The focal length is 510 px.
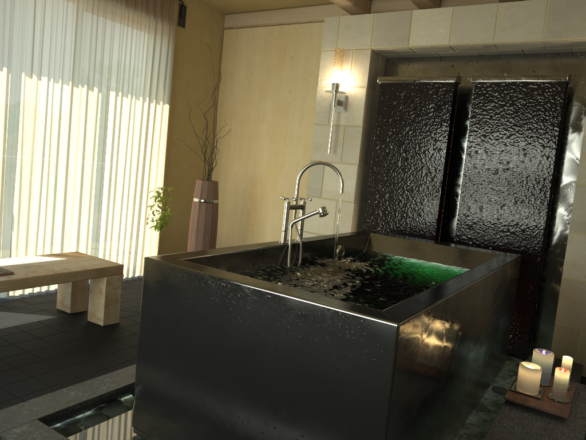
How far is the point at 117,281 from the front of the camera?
11.1 ft

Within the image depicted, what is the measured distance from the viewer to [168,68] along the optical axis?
4675 millimetres

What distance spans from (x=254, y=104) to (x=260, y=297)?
12.0 feet

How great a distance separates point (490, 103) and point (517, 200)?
70 cm

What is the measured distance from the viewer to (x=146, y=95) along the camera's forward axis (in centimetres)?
449

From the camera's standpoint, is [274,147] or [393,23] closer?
[393,23]

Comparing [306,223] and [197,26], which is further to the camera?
[197,26]

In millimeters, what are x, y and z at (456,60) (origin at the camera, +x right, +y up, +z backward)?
(1281, 1189, -3977)

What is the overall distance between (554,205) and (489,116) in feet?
2.62

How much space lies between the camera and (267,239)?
5.03m

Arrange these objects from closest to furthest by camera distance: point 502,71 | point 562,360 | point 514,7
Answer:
point 562,360
point 514,7
point 502,71

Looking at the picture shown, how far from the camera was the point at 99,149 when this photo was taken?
13.7ft

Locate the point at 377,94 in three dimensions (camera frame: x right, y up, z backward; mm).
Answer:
(707, 982, -4249)

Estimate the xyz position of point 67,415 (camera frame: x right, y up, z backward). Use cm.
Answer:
(-96, -87, -217)

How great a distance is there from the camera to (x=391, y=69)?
14.0ft

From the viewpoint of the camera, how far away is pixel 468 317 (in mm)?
2176

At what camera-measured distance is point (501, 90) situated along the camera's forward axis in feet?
11.6

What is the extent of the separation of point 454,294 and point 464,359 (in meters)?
0.47

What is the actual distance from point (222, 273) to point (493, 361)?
6.00ft

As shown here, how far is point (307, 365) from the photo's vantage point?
1610 mm

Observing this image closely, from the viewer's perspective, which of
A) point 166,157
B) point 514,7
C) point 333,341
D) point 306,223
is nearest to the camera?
point 333,341

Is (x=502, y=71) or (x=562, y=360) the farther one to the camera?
(x=502, y=71)

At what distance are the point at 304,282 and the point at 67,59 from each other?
2732 mm
